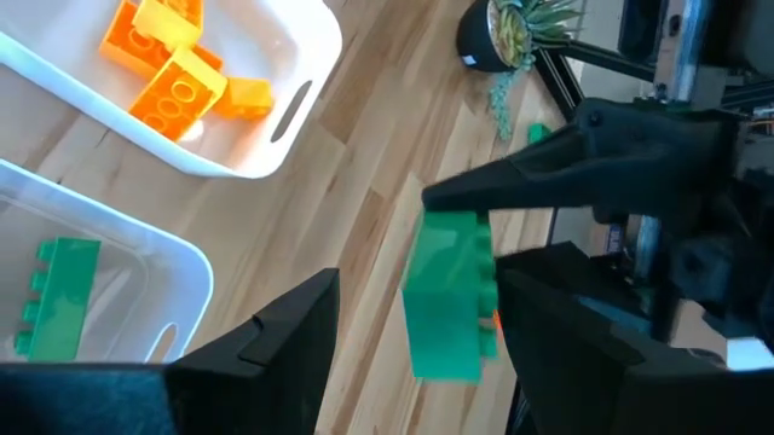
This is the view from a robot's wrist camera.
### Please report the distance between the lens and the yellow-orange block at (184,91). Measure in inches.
9 in.

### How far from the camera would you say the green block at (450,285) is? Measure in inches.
4 in.

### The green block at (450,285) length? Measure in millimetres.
55 mm.

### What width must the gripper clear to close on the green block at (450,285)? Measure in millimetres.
25 mm.

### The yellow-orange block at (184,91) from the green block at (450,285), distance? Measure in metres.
0.21 m.

